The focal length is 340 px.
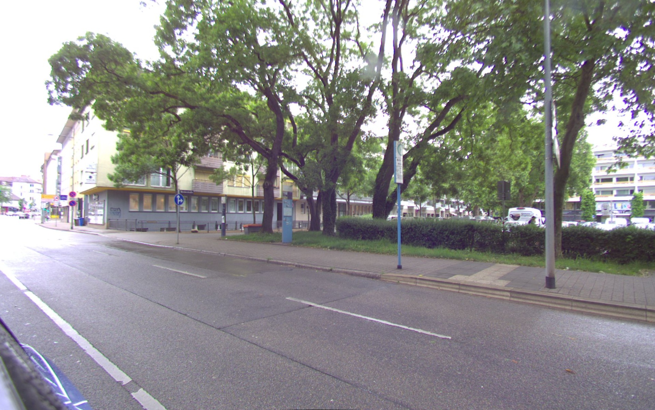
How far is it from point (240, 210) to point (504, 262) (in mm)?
42468

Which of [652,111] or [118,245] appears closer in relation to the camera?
[652,111]

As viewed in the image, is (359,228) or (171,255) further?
(359,228)

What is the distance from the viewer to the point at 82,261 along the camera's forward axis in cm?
1095

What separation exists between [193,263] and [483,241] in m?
10.7

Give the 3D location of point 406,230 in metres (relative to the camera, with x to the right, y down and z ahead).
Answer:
(3.70, 1.13, 14.94)

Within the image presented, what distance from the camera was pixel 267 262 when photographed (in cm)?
1169

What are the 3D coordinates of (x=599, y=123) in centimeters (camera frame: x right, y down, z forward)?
(1288, -361, 1579)

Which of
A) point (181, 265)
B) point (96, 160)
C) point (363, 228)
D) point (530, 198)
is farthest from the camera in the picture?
point (530, 198)

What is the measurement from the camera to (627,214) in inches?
3039

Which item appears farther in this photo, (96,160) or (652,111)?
(96,160)

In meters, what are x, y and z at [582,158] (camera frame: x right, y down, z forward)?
(36.16, -6.12, 47.34)

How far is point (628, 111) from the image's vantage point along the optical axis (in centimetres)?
1249

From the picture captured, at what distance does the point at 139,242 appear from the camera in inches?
777

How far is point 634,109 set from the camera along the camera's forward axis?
38.3 ft

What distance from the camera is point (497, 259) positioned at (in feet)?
34.5

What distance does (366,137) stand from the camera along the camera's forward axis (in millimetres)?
22214

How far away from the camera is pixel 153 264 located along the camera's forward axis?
10516mm

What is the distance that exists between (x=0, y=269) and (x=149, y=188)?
26489mm

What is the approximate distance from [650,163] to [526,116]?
94.3 m

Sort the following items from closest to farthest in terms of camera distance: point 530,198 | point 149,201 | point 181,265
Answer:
1. point 181,265
2. point 149,201
3. point 530,198

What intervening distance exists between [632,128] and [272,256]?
1402 cm

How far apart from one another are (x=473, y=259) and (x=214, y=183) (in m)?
28.0
